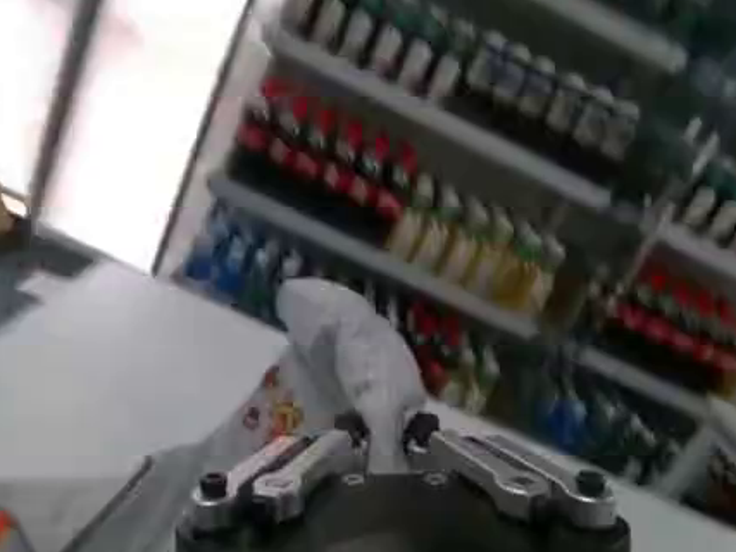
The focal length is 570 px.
### please estimate depth for the spot at pixel (438,269)
(Unit: feet)
4.7 ft

### Is the spot at pixel (68,395) in excess of 0.55 ft from the lens? True or false?
true

### How far off is the spot at pixel (664,100) from whoever took this picture in feet?
4.4 ft

### How far is the spot at pixel (664,100) from the spot at pixel (107,492) in feet?
4.7 ft

### How much more distant than the spot at pixel (107,492) is the spot at pixel (111,250) in feet?
5.6 ft

### between the spot at pixel (90,62) and the spot at pixel (673,364) which is further from camera
the spot at pixel (90,62)

